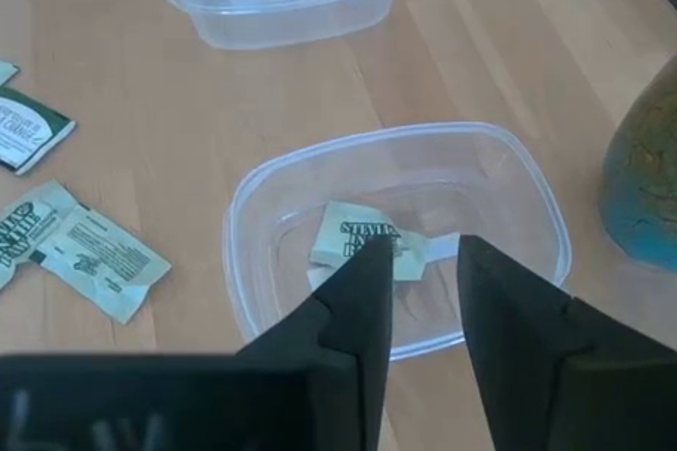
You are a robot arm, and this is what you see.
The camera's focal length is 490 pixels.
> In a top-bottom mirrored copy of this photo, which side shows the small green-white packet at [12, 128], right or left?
left
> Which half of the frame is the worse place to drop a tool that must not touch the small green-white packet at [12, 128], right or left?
left
